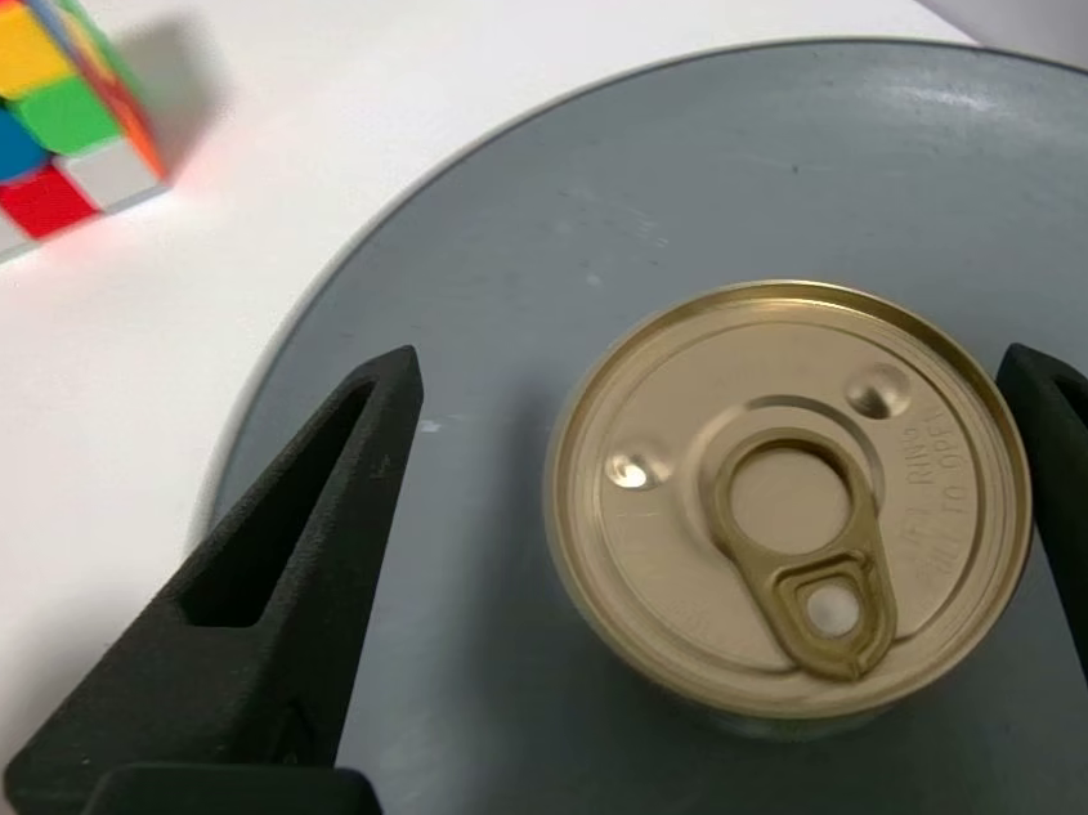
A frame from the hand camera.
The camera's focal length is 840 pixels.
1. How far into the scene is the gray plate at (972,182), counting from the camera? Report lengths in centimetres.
20.1 cm
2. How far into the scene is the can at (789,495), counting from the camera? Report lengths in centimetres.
10.7 cm
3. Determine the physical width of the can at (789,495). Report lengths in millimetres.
59 mm
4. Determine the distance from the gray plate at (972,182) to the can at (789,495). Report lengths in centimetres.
13.0 cm
